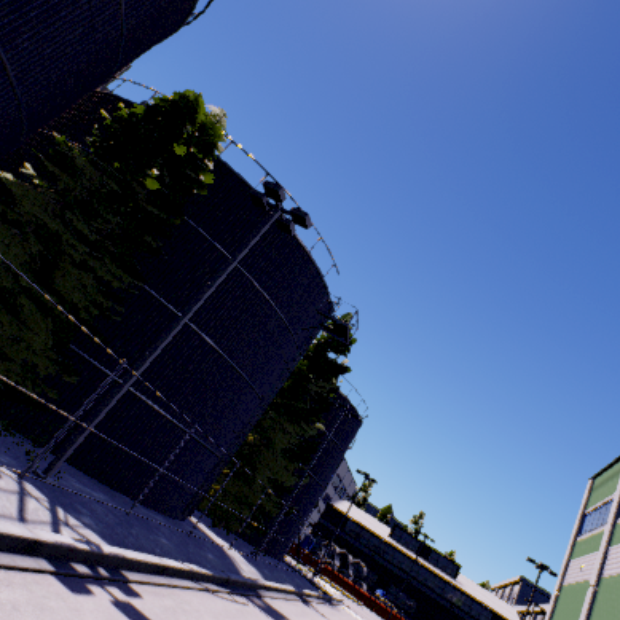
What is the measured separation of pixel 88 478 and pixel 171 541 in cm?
355

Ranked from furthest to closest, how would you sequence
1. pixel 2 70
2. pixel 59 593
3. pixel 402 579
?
1. pixel 402 579
2. pixel 2 70
3. pixel 59 593

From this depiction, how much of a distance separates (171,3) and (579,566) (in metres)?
34.7

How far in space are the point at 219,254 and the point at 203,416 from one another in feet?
22.4

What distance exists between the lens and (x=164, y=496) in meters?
23.1

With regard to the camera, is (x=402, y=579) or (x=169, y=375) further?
(x=402, y=579)

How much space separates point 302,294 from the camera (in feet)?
83.6

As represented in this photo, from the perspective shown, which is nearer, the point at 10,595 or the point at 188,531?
the point at 10,595

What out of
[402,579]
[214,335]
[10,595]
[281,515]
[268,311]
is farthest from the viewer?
[402,579]

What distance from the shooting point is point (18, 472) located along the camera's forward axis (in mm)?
13019

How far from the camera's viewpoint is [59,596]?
839 centimetres

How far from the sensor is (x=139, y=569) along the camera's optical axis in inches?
484

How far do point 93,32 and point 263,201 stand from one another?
7.15m

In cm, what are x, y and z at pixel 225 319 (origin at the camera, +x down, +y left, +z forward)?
(20, 335, 2264)

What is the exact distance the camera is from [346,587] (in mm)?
66092

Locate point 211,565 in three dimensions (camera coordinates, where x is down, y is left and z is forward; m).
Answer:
(9.09, 3.33, 20.93)

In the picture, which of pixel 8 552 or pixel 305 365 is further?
pixel 305 365

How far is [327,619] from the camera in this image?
27833mm

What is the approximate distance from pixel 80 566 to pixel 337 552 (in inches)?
2575

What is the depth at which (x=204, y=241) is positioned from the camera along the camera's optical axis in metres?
21.9

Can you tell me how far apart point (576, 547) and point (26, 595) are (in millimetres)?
34202

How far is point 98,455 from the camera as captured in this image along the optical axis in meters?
20.4

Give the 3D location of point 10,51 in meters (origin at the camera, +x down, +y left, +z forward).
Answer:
(-5.28, 5.92, 10.71)
